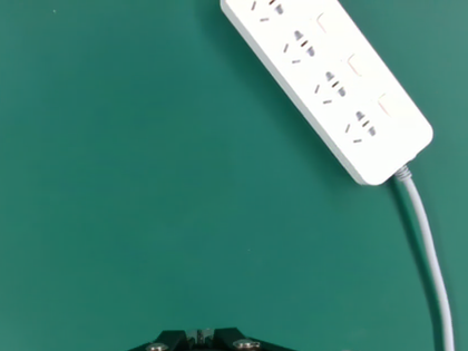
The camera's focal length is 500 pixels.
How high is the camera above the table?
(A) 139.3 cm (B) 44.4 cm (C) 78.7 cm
(B) 44.4 cm
